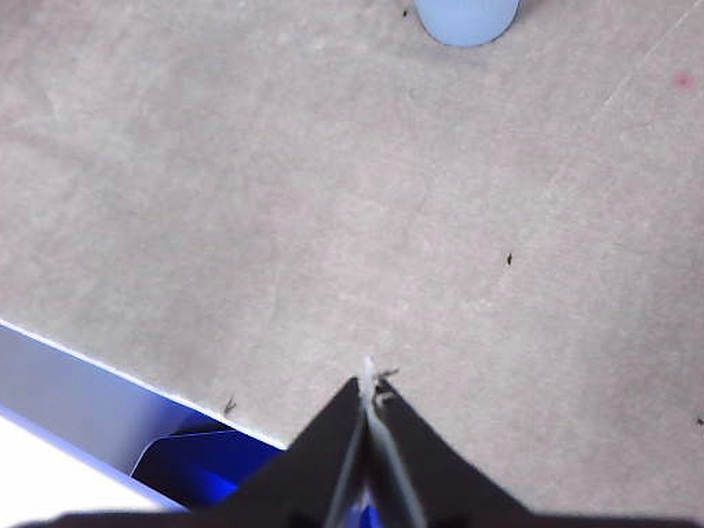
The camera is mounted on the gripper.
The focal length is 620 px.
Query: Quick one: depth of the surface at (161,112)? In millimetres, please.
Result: 385mm
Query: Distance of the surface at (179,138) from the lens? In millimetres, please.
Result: 377mm
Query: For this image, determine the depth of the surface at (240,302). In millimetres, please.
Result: 339mm
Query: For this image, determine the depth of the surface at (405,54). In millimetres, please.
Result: 363mm
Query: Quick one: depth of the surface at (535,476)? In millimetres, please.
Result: 284mm
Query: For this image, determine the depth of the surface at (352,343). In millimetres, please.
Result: 320mm
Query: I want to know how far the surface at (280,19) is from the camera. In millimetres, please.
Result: 388mm
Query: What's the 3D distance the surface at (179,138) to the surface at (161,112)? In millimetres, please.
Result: 23mm
